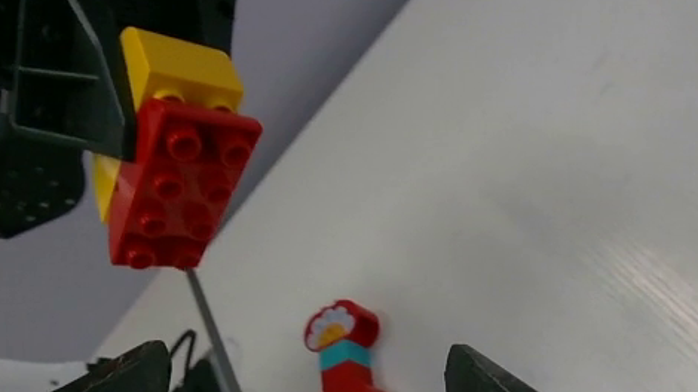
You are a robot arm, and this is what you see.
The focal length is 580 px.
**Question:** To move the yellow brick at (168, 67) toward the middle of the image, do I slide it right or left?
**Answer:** Right.

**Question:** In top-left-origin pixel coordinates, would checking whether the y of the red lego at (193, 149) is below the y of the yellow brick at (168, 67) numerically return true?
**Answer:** No.

